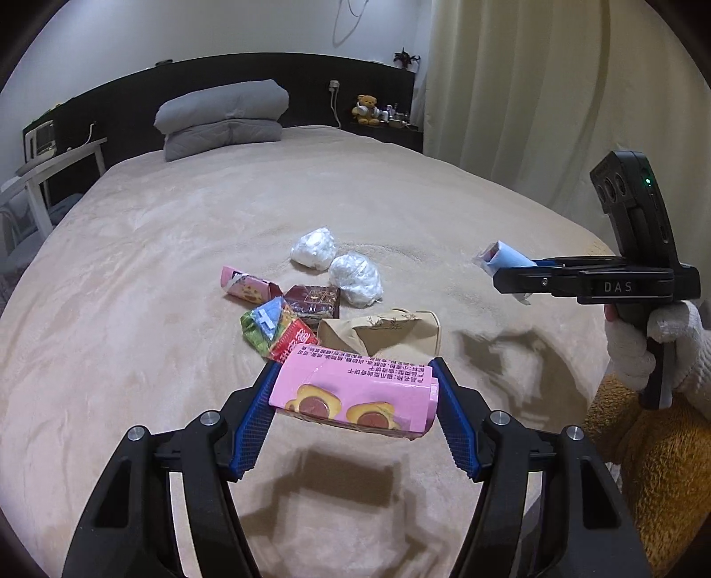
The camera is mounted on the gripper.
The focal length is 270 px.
Range to the torn pink box at [247, 287]? No need to be exact. Answer in a sentence.
Answer: The distance from the camera to the torn pink box at [247, 287] is 261 mm.
distance camera the wrapper at [505, 258]
No need to be exact. Answer in a sentence.
Answer: The wrapper at [505, 258] has a depth from the camera of 178 mm.
For the beige bed at [178, 267] and the tan paper bag at [382, 331], which is farther from the camera? Answer in a sentence.
Answer: Of the pair the beige bed at [178, 267] and the tan paper bag at [382, 331], the one farther out is the beige bed.
Let me know the depth of the teddy bear at [365, 109]. No need to be exact. Answer in a sentence.
Answer: The teddy bear at [365, 109] appears at a camera distance of 1701 mm.
Find which of the pink snack box at [356, 391] and the curtain at [533, 111] lies farther from the camera. Answer in a sentence.
Answer: Out of the pink snack box at [356, 391] and the curtain at [533, 111], the one further from the camera is the curtain.
How far do you reckon the teddy bear at [365, 109] is from the tan paper bag at [382, 331]? No need to be exact. Answer in a sentence.
Answer: The distance separating the teddy bear at [365, 109] and the tan paper bag at [382, 331] is roughly 2063 mm.
Depth order question: does the brown packet at [313, 303] come after the dark headboard at [289, 71] going away from the camera? Reply YES or NO.
Answer: NO
What's the range from the camera to point [545, 171]? No need to be exact. Answer in a sentence.
Answer: The distance between the lens and point [545, 171] is 1073 mm.
